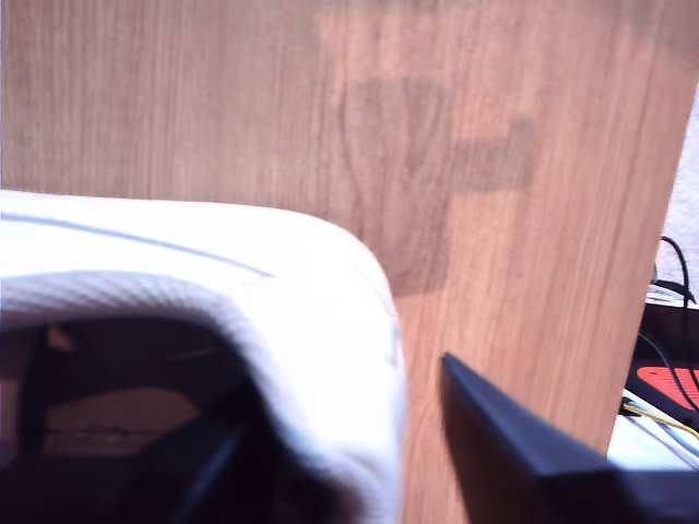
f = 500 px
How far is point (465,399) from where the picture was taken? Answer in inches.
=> 4.2 inches
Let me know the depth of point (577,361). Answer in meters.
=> 0.186 meters
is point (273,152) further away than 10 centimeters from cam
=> yes
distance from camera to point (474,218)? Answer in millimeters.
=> 172 millimeters
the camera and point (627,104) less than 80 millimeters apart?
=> no
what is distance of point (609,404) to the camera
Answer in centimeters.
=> 19.1 centimeters
